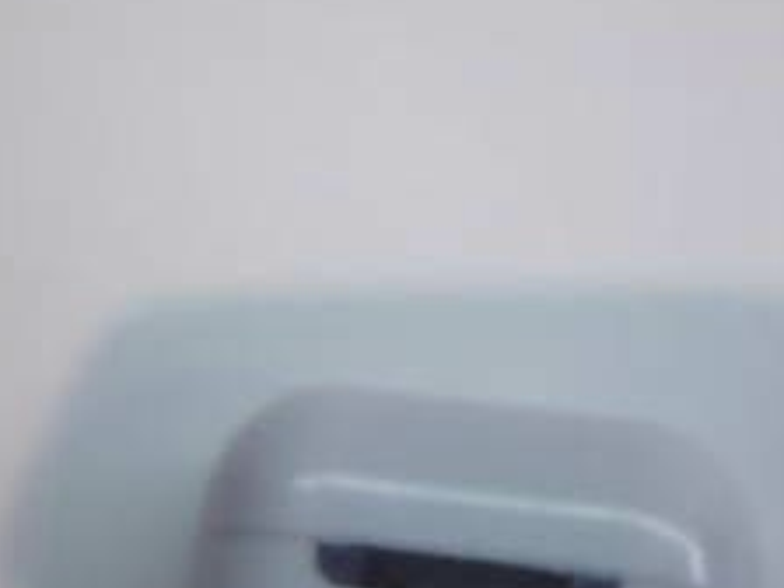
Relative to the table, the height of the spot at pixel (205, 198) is 0 in.
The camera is 6 in above the table.
